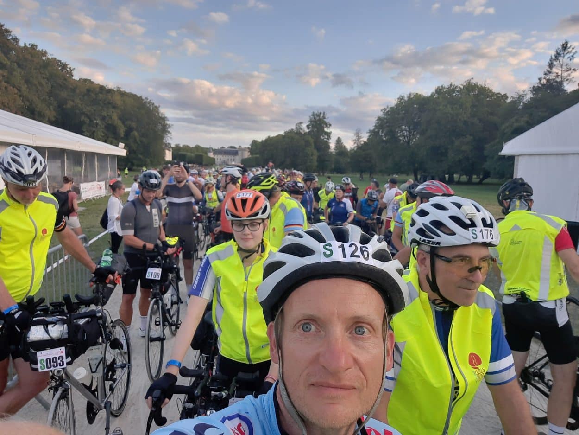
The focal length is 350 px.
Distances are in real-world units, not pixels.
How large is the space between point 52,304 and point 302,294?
2.56m

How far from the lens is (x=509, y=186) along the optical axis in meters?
4.23

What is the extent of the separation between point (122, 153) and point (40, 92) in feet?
90.4

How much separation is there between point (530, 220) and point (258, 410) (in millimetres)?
3573

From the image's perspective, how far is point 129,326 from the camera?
220 inches

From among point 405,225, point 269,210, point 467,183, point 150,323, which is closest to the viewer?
point 269,210

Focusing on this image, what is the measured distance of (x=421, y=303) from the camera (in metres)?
1.98

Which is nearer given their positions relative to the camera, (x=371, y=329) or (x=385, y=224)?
(x=371, y=329)

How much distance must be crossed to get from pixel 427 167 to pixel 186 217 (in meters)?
68.0

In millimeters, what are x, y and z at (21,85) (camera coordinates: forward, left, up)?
(46594, 35288, 17385)

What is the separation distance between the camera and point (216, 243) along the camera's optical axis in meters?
7.91

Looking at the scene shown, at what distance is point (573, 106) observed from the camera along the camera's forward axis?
13.6 m

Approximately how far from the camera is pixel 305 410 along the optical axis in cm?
107

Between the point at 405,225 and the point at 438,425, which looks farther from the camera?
the point at 405,225

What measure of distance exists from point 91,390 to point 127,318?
2.12 m

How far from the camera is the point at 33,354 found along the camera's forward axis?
96.9 inches

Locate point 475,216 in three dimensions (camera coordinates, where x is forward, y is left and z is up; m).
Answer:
(2.14, -1.12, 0.01)

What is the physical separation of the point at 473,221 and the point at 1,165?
371cm

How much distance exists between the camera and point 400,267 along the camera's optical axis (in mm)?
1370

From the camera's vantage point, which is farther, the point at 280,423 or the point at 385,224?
the point at 385,224

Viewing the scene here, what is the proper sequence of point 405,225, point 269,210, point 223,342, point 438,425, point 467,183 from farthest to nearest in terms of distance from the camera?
point 467,183, point 405,225, point 269,210, point 223,342, point 438,425

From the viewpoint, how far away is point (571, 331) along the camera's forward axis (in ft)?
11.6

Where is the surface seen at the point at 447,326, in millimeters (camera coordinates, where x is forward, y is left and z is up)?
(1952, -871, -598)
